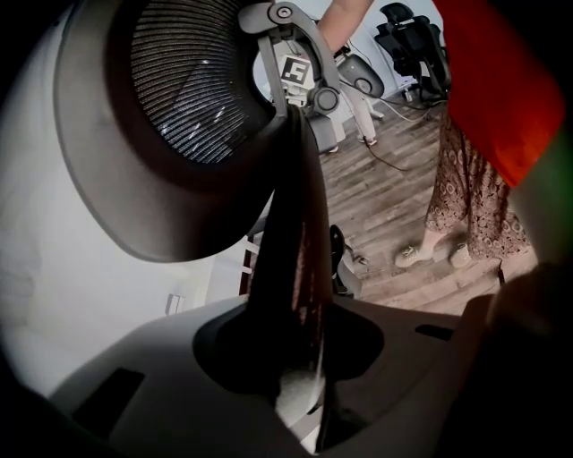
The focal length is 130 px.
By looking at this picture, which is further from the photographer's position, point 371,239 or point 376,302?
point 371,239

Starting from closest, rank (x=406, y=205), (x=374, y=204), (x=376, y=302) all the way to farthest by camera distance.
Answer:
(x=376, y=302), (x=406, y=205), (x=374, y=204)

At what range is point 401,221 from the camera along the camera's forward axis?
783 mm

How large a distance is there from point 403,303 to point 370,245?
442mm

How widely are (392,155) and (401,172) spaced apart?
0.807ft

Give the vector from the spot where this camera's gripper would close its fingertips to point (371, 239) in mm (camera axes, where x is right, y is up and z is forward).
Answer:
(606, -25, 780)

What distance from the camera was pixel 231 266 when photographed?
1.431m

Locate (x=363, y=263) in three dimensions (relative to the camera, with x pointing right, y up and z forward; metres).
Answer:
(0.536, -0.246, 0.860)

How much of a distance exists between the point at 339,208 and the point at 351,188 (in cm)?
24.2

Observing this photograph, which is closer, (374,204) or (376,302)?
(376,302)

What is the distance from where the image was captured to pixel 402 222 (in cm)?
77.7

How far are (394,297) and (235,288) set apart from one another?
56.69 inches

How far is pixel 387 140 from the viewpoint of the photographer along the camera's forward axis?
109.2 cm

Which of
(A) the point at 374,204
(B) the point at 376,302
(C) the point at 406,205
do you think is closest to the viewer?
(B) the point at 376,302

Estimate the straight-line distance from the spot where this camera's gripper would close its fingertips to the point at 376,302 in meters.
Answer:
0.902

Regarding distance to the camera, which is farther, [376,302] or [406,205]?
[406,205]

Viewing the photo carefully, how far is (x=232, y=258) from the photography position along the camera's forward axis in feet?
4.849

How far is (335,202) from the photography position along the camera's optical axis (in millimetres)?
1247

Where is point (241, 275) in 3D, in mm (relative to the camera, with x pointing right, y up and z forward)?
(-522, -548, 1467)

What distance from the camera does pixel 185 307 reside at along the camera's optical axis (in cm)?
67.7

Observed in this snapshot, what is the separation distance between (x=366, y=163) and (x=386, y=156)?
20.5cm

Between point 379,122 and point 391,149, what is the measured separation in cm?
64.1

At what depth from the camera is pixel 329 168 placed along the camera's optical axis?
1498 mm

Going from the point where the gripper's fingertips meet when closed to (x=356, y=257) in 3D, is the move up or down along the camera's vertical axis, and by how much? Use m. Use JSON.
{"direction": "down", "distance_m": 0.156}

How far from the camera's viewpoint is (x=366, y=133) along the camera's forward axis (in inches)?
44.25

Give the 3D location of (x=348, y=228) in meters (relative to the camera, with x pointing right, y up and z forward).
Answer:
(0.508, 0.000, 1.049)
